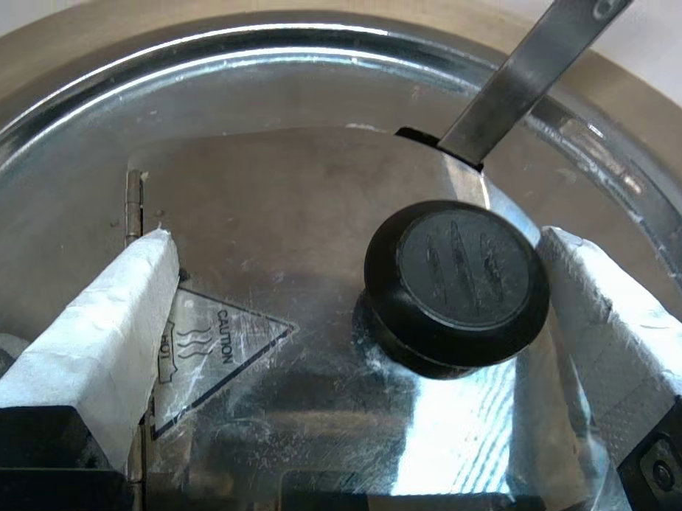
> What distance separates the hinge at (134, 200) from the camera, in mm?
144 millimetres
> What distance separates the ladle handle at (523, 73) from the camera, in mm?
140 millimetres
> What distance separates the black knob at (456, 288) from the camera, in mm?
107 millimetres
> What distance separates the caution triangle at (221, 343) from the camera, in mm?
125 millimetres
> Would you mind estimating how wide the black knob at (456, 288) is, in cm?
4.2 centimetres
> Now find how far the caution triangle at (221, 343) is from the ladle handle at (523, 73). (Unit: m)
0.116 metres
